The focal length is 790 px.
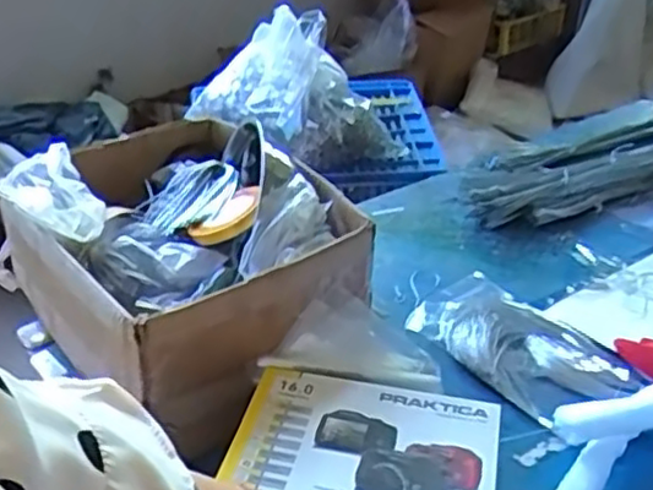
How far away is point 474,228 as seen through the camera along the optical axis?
1178 mm

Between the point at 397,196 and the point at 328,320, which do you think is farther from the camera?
the point at 397,196

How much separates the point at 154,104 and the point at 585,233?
6.301 ft

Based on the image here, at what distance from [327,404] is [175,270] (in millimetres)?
249

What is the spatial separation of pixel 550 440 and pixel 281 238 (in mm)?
342

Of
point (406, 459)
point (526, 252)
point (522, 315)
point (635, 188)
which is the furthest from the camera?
point (635, 188)

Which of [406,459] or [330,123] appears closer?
[406,459]

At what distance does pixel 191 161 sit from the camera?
3.175 ft

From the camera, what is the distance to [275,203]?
83.1 cm

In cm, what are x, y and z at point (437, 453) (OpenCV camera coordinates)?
(9.2, 17.3, 65.2)

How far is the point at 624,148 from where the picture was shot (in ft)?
4.422

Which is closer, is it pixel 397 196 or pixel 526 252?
pixel 526 252

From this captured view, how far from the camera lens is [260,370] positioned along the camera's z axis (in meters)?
0.766

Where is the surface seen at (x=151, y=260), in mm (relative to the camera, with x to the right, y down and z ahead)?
(-186, 16, 847)

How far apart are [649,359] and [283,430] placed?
0.430 m

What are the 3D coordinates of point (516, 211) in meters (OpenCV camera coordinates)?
(0.285, -0.051, 1.183)

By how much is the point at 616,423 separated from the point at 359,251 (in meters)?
0.300

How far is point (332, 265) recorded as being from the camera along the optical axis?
80.7 cm

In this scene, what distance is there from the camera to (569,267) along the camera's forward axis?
3.584 feet

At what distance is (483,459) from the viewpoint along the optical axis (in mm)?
643

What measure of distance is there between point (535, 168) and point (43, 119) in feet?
5.033

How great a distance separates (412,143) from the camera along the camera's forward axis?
152.7 centimetres

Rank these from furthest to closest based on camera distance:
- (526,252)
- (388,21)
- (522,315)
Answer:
(388,21) → (526,252) → (522,315)
